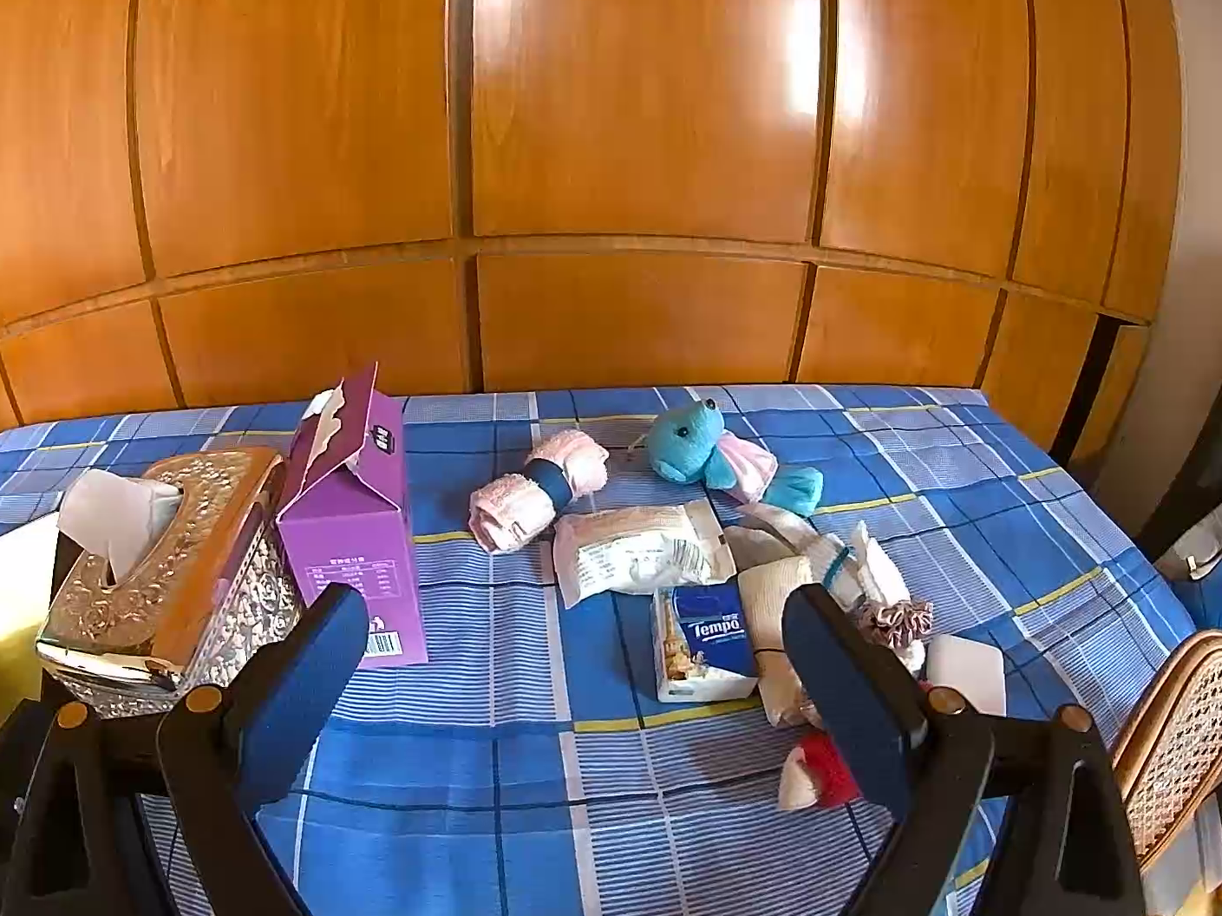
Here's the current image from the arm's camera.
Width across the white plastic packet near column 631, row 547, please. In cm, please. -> 6.1 cm
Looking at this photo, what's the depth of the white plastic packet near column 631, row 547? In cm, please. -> 34.0 cm
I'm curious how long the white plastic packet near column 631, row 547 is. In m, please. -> 0.118 m
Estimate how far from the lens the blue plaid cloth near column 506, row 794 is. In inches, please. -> 8.7 in
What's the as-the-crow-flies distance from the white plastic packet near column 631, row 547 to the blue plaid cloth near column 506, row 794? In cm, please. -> 17.6 cm
